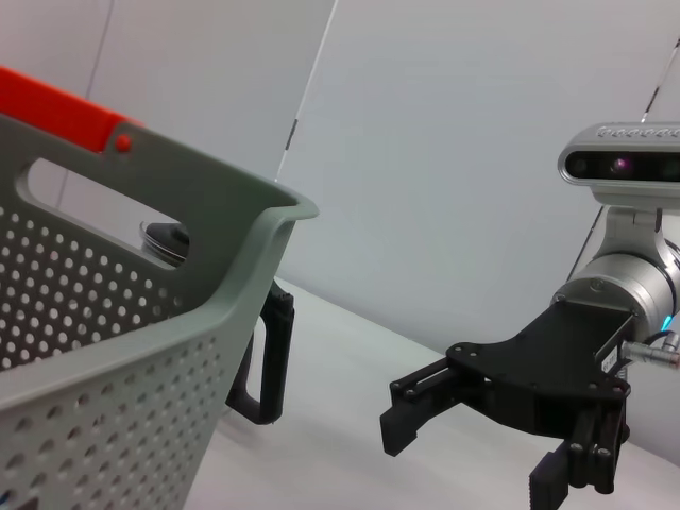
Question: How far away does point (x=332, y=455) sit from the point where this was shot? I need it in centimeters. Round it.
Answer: About 48 centimeters.

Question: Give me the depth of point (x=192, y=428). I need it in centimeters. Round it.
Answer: 26 centimeters.

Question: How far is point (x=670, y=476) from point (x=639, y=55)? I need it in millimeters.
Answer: I get 455 millimeters.

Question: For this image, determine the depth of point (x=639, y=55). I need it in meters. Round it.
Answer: Looks like 0.72 meters.

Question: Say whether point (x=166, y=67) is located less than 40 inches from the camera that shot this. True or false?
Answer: True

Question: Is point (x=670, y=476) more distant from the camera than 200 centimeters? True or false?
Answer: False

